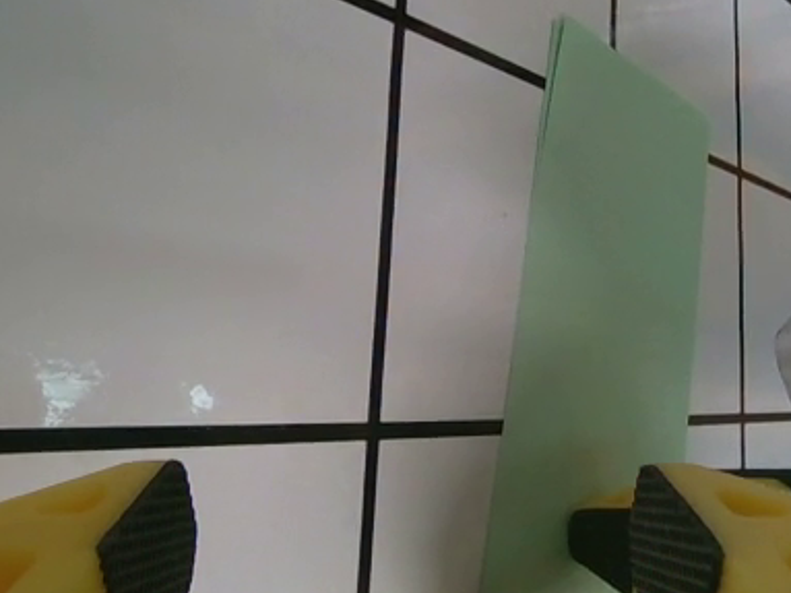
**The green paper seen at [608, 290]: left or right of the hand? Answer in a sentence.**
Pretty sure it's right.

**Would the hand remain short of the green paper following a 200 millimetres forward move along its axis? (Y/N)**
N

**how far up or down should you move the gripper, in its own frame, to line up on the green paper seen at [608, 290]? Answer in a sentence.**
It's 69 millimetres down in the gripper's frame.

